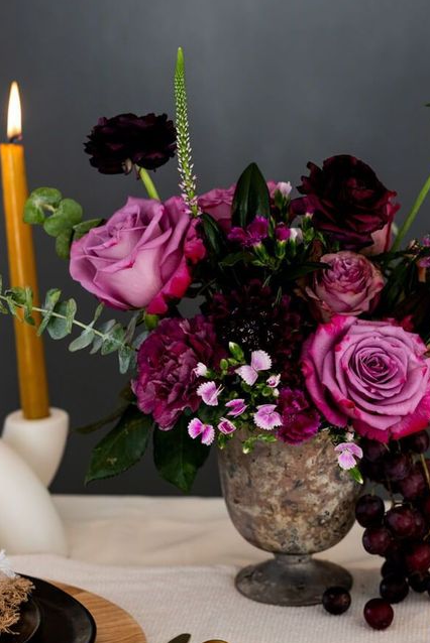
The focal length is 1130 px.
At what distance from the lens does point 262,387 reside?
762 mm

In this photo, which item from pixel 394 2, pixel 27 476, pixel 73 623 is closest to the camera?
pixel 73 623

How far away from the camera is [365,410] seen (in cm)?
75

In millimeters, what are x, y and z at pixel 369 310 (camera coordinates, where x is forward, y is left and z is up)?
(806, -111, 8)

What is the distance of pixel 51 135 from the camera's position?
2.04 meters

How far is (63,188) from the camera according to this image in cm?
207

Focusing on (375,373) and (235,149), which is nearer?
(375,373)

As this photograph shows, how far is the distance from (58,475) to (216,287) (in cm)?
141

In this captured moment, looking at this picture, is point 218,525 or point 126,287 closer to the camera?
point 126,287

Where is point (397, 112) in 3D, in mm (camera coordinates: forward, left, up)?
(1985, -322, 370)

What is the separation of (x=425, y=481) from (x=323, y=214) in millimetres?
222

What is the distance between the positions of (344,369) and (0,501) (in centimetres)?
39

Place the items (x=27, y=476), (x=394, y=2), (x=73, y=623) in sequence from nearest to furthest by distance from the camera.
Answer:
(x=73, y=623) → (x=27, y=476) → (x=394, y=2)

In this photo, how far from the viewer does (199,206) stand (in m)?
0.84

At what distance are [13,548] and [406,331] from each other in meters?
0.43

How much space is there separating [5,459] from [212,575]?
224 millimetres

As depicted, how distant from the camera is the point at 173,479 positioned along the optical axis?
0.83m

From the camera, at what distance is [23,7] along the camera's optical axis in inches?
79.9

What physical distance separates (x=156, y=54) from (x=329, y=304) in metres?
1.32

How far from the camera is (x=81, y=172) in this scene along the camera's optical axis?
80.6 inches

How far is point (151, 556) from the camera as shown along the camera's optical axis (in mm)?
1020

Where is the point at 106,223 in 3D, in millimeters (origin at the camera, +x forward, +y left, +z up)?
(824, 78, 71)

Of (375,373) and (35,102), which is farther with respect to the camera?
(35,102)
